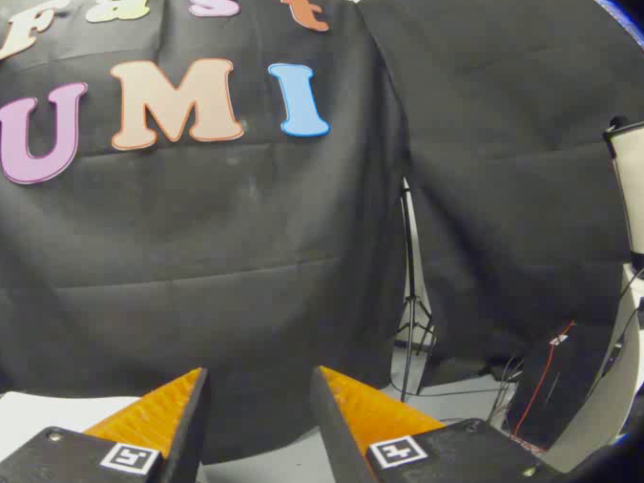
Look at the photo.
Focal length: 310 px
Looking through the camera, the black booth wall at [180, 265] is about 25.7 inches away.
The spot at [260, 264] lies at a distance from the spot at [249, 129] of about 15.8 inches.
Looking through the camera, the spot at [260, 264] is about 29.2 inches away.
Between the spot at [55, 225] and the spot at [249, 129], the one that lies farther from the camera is the spot at [249, 129].
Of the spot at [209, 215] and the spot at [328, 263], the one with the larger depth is the spot at [328, 263].
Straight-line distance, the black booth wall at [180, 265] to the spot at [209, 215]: 6.0 inches.
